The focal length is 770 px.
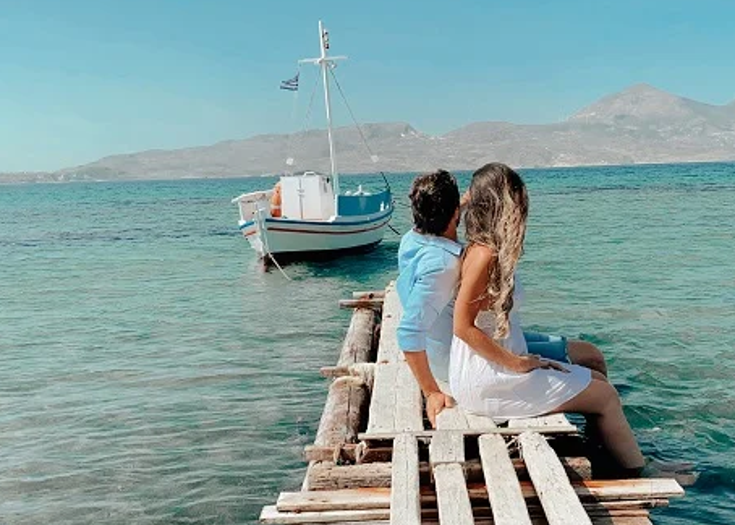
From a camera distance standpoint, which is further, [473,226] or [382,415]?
[382,415]

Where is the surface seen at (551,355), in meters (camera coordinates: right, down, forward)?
(1.64, 0.83, 6.83)

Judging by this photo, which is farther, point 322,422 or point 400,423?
point 322,422

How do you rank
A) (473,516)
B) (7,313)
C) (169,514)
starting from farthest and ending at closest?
(7,313) > (169,514) > (473,516)

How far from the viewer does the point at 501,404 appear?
19.1 feet

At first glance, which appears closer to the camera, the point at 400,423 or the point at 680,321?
the point at 400,423

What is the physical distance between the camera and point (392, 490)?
15.6 ft

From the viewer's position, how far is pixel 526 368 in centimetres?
567

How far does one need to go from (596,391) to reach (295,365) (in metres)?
7.67

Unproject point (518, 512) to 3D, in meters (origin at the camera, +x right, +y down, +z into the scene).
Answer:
(0.85, 1.40, 4.32)

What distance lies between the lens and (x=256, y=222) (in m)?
27.2

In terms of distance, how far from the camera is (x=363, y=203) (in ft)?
100

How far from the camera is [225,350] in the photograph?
14.1 m

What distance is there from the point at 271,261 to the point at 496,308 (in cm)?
2262

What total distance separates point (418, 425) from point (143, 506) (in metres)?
3.04

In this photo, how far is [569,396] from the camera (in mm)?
5787

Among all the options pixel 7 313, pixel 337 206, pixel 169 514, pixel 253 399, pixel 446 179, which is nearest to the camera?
pixel 446 179

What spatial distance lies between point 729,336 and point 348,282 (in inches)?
497

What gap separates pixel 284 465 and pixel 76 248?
34055 millimetres

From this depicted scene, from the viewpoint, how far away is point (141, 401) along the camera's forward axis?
35.7 feet

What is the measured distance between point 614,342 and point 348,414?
689cm

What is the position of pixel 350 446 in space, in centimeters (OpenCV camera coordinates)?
(-13, 145, 610)

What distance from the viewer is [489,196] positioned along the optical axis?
528 cm
